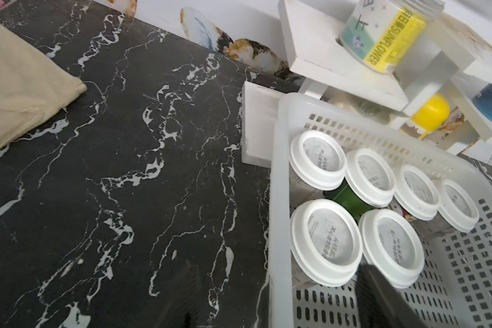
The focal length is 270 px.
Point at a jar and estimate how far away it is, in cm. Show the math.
Location: (396, 8)
Edge pixels: (358, 1), (414, 41)
Size in the image = sqrt((414 - 358)^2 + (41 - 1)^2) = 69 px
Physical size: about 7.6 cm
Distance from the camera = focal length * physical size / size in the image = 270 * 7.6 / 69 = 29.7 cm
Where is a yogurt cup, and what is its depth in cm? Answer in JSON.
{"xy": [324, 233], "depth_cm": 24.3}
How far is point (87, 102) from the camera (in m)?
0.316
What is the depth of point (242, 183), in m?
0.337
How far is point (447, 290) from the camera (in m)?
0.369
